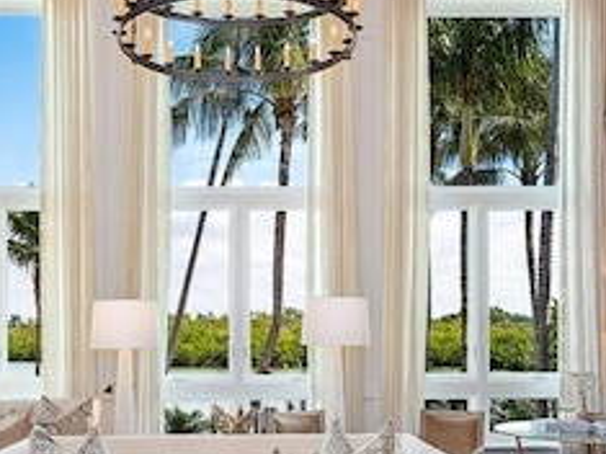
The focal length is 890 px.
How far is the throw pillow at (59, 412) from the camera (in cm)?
509.2
